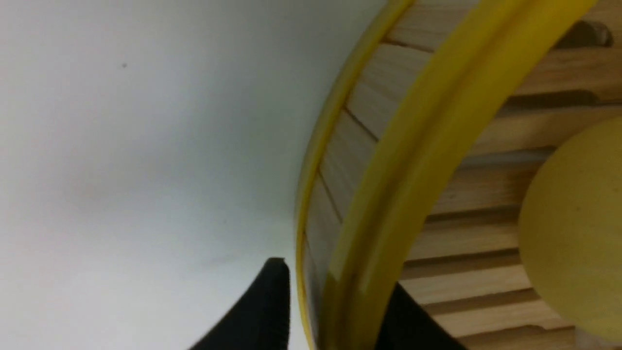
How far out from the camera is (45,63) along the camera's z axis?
0.12 m

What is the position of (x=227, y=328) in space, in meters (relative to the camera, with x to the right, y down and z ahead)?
(-0.016, 0.027, 0.080)

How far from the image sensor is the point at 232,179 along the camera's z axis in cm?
13.8

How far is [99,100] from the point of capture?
0.13 m

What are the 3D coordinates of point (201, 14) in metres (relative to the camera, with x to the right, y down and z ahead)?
(-0.031, -0.046, 0.123)

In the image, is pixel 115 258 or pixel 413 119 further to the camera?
pixel 115 258

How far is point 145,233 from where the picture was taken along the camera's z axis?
14.1cm

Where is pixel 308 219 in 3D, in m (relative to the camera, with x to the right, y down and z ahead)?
(-0.001, 0.011, 0.123)

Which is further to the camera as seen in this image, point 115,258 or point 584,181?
point 115,258

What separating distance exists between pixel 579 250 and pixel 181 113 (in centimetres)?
11.0

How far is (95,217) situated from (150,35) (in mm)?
58

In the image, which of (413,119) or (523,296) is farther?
(523,296)

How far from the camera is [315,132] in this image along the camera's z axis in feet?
0.43

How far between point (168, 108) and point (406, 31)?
72mm

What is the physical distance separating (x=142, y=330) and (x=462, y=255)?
0.362 feet

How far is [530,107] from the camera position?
0.388ft

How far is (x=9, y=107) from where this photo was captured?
0.407 ft

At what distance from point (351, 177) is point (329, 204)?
1.4cm

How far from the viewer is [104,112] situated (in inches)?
5.03

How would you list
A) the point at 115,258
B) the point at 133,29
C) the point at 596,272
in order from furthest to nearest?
the point at 115,258
the point at 133,29
the point at 596,272

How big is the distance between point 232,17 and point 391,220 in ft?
0.27

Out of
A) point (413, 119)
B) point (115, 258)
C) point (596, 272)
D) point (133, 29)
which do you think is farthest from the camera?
point (115, 258)

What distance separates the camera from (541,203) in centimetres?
11.1
